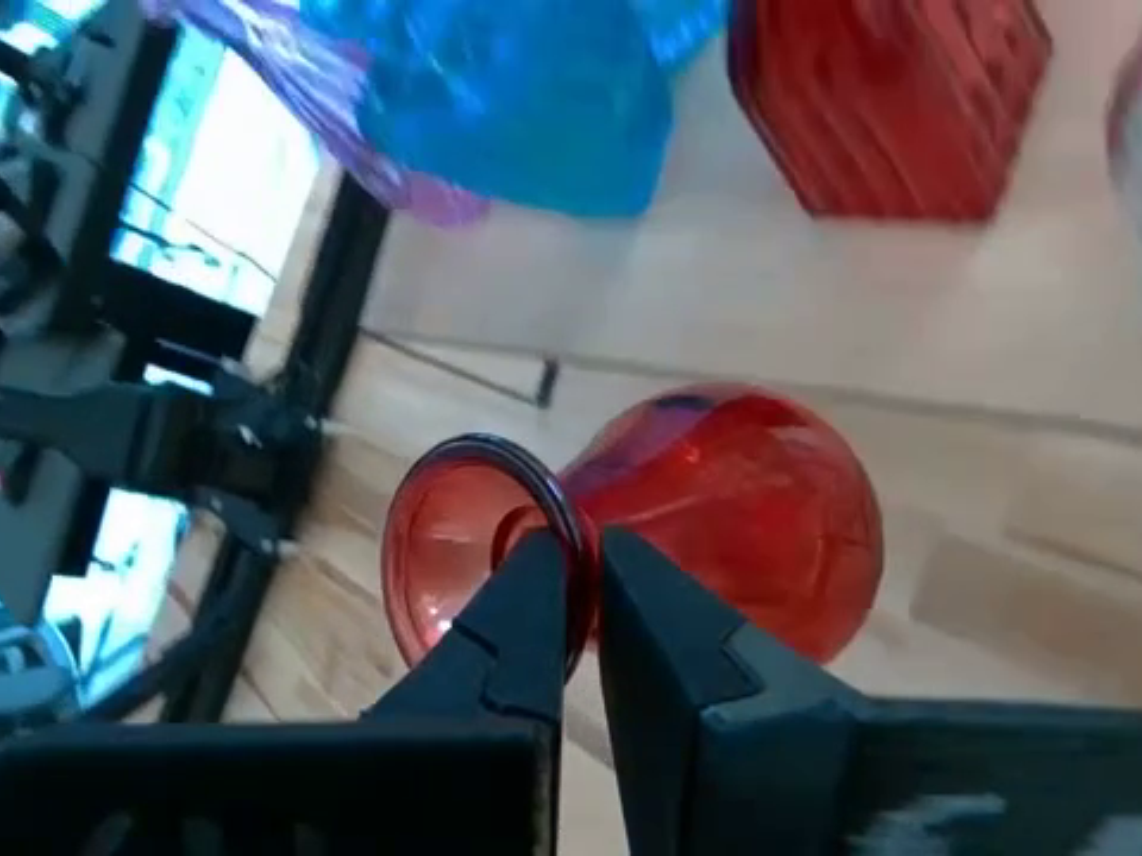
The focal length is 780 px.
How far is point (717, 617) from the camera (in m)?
0.08
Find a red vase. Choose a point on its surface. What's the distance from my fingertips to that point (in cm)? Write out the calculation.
Where the fingertips would meet: pixel (581, 560), depth ≈ 10.9 cm
Red vase: pixel (883, 84), depth ≈ 16.9 cm
Ahead = object depth - fingertip depth = 16.9 - 10.9 = 6.0 cm
Right of the fingertips ≈ 7.2 cm
Down from the fingertips ≈ -9.4 cm
Distance = sqrt(ahead^2 + right^2 + down^2) = sqrt(6.0^2 + 7.2^2 + (-9.4)^2) = 13.3 cm
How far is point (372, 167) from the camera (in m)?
0.32
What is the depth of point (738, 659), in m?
0.07
